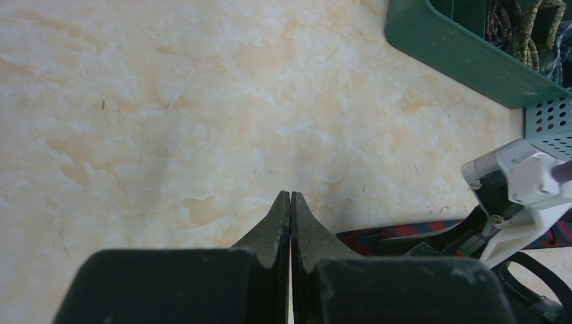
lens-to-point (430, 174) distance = 39.8cm
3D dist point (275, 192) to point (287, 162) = 3.6cm
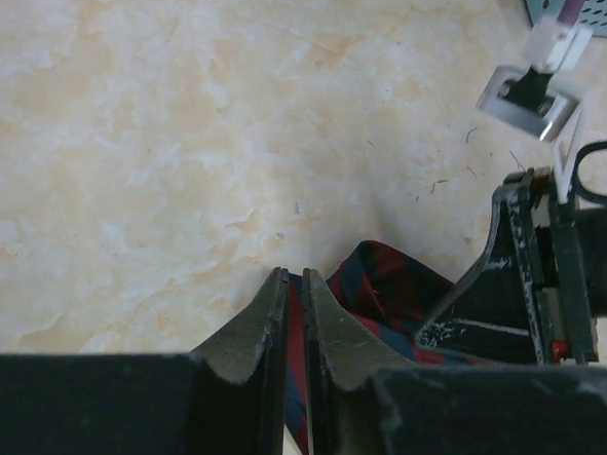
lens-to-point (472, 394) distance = 3.6cm
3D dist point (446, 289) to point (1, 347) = 29.9cm
